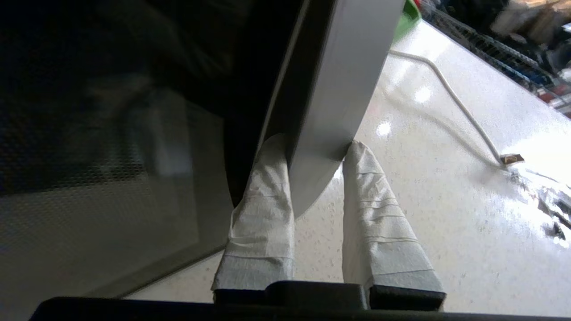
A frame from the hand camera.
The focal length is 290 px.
Prompt: how far apart the point at (491,249) and the point at (474,208)
Answer in inches. Number only.
Response: 2.1

Prompt: how far apart the point at (435,105) and the point at (457,191)
Answer in inches. Number only.
Response: 6.3

Prompt: how far apart the point at (554,85) and the point at (544,207)
Answer in inches. Number only.
Response: 25.8

Prompt: How far into the scene is the point at (457,191), counting from the camera? Answer in inches. Number only.
Response: 14.9

Prompt: The point at (547,154) vs the point at (474,208), which is nearer the lens?
Response: point at (474,208)

Prompt: is the point at (491,249) further away than 21 in from cam
Response: No.

Prompt: Give the range difference of the point at (554,85) relative to the point at (544,207). Answer in inches. Number only.
Response: 16.7

